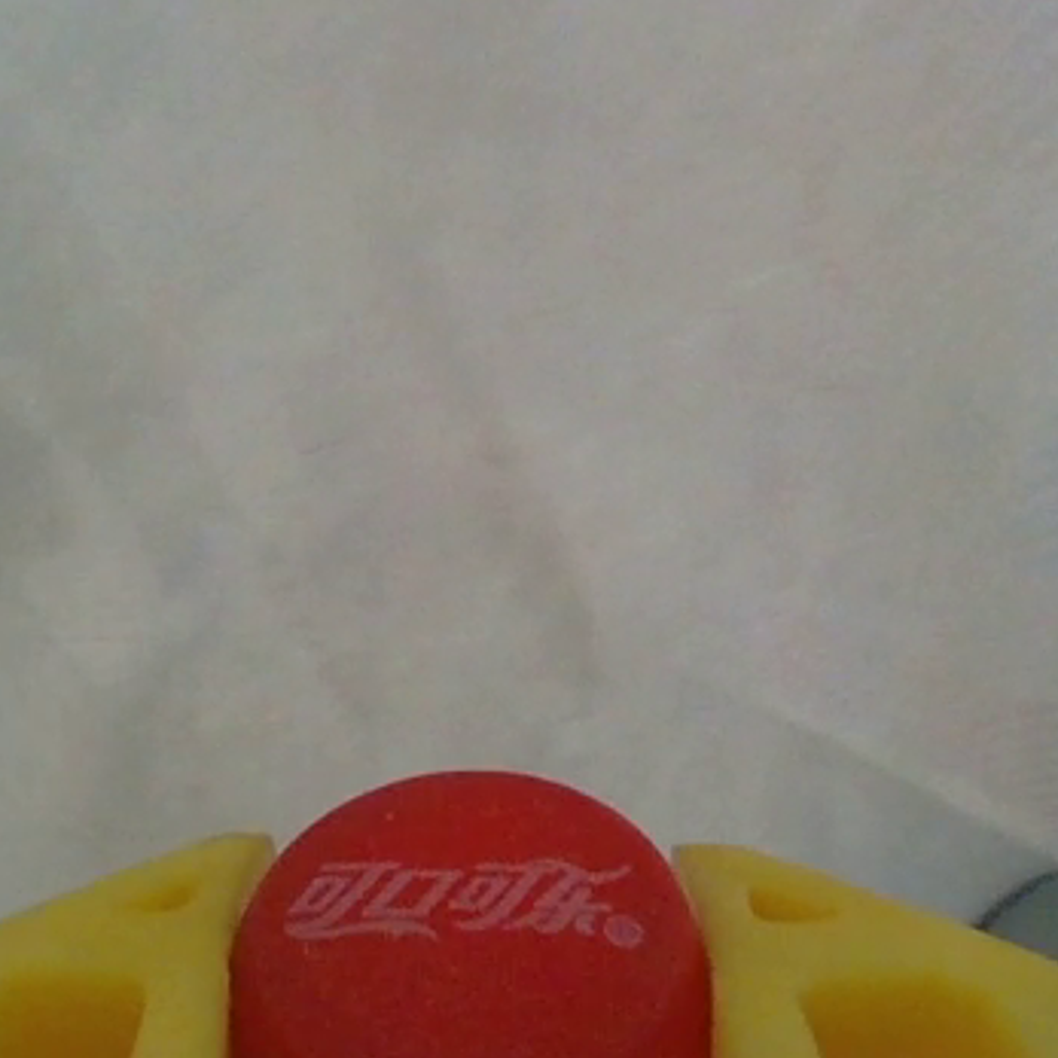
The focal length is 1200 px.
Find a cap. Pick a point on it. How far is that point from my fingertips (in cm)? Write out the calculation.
Where the fingertips would meet: pixel (477, 911), depth ≈ 9.3 cm
Cap: pixel (468, 965), depth ≈ 6.7 cm
Forward = object depth − fingertip depth = 6.7 − 9.3 = -2.6 cm
Right of the fingertips ≈ -0.1 cm
Down from the fingertips ≈ -0.7 cm
Total distance = √(forward² + right² + down²) = √((-2.6)² + (-0.1)² + (-0.7)²) = 2.7 cm
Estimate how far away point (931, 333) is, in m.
0.218
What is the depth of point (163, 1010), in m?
0.065
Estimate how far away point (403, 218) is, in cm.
13.3
